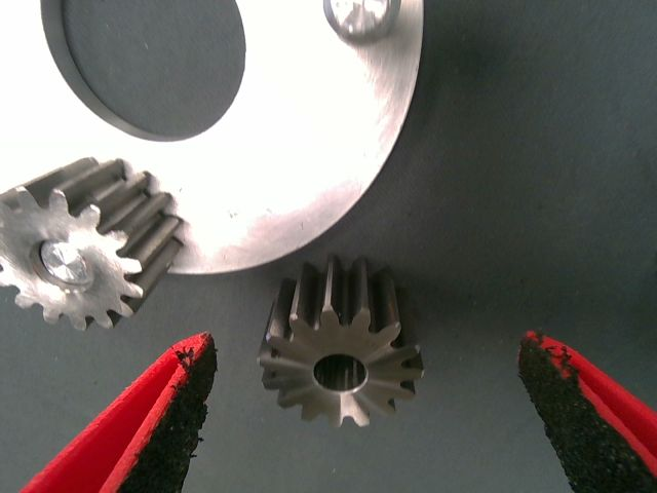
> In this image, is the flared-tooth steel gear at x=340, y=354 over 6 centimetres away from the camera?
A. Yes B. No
A
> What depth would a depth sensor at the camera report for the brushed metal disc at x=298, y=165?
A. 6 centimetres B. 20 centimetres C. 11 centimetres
C
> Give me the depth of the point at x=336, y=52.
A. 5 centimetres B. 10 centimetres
B
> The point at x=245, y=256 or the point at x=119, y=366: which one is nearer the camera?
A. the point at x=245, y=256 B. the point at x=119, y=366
A
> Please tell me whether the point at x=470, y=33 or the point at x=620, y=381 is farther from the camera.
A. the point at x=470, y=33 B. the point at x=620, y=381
B
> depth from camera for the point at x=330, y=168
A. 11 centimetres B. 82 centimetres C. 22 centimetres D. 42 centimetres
A
